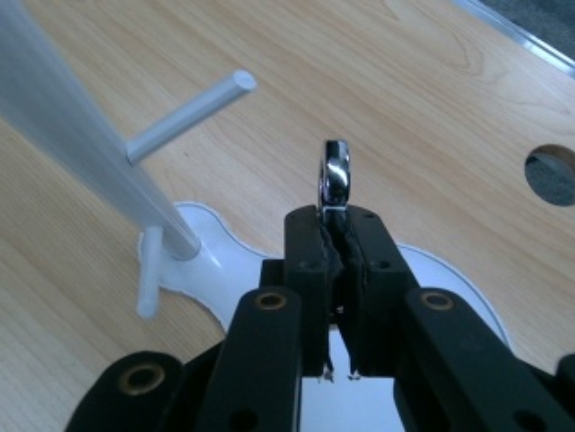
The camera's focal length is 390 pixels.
### Distance of the pole located at x=51, y=116 from the lens? Give it in centimeters.
around 9.6 cm

### Which lies at the greater depth: the surface at x=176, y=373 or the white peg located at x=189, y=112?
the white peg located at x=189, y=112

### How far back from the lens is the surface at x=176, y=144? Give it in centimeters.
around 28.6 cm

### Depth check: which is nearer the camera, the surface at x=142, y=330 or the surface at x=266, y=20?
the surface at x=142, y=330

### Based on this photo, what's the distance between the white peg located at x=189, y=112 and the surface at x=176, y=373? Give it in centimeters.
around 8.0 cm

